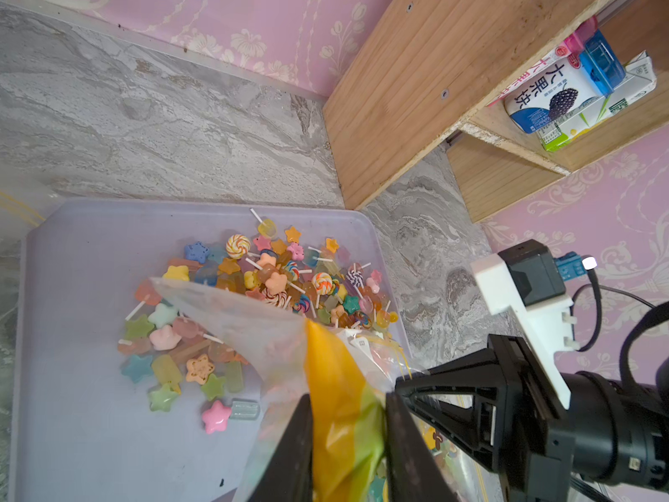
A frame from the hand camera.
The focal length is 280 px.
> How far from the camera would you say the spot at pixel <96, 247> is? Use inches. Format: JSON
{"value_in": 10}
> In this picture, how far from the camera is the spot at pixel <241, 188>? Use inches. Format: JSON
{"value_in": 14}
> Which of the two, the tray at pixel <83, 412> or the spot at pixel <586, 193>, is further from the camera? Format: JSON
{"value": "spot at pixel <586, 193>"}
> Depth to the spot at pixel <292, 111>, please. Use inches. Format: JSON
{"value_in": 18}
